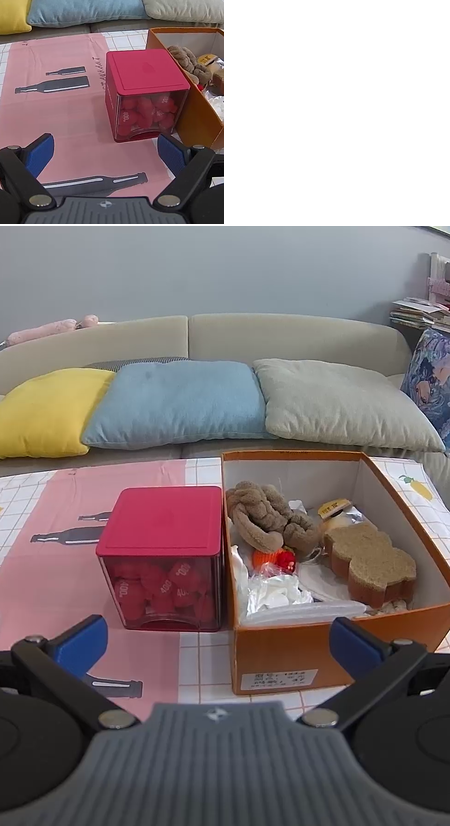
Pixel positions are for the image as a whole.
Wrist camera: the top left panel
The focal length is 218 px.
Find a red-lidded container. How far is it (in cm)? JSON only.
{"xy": [145, 95], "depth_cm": 31.5}
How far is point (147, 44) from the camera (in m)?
0.502
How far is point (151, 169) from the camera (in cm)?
33.7
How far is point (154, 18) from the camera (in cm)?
78.5
